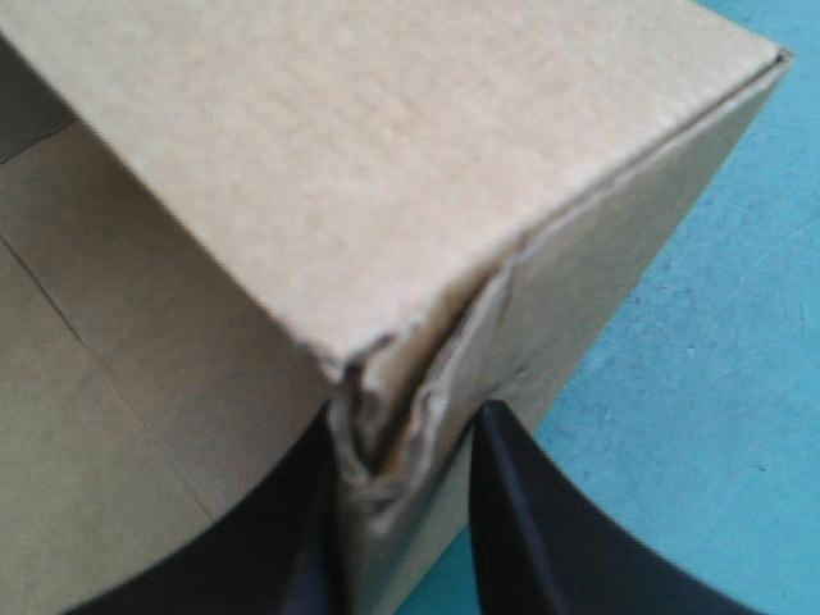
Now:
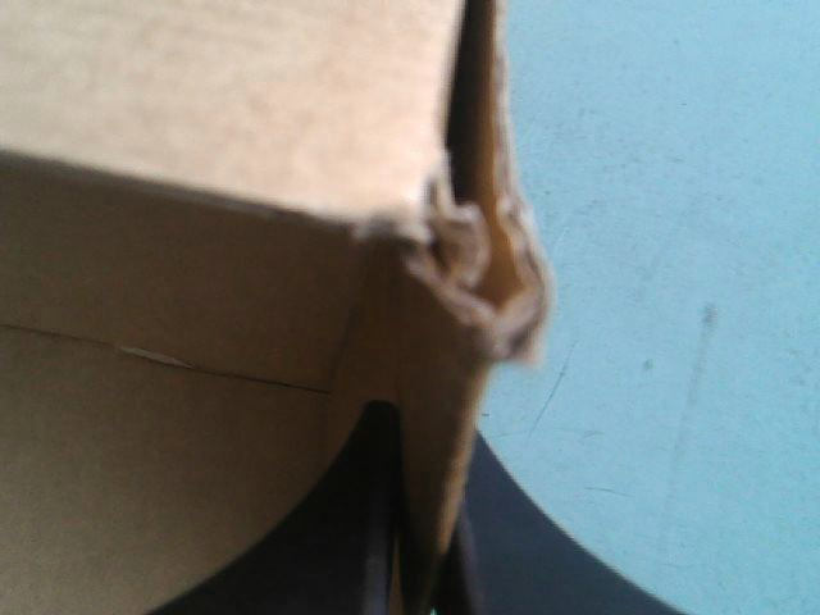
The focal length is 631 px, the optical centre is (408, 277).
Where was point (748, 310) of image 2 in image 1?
out of view
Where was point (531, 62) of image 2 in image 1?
out of view
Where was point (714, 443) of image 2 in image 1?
out of view
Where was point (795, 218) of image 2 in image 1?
out of view
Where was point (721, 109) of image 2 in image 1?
out of view
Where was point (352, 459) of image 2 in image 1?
on the gripper
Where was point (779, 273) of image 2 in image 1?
out of view
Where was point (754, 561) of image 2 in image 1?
out of view
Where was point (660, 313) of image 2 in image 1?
out of view
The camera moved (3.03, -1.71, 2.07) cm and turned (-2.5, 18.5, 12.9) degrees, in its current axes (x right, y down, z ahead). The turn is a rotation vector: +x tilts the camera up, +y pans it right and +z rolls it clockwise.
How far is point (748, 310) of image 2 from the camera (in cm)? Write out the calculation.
In image 1: out of view, so can't triangulate
Estimated depth ≈ 28.1 cm
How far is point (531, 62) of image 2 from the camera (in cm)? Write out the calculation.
In image 1: out of view, so can't triangulate
Estimated depth ≈ 31.3 cm
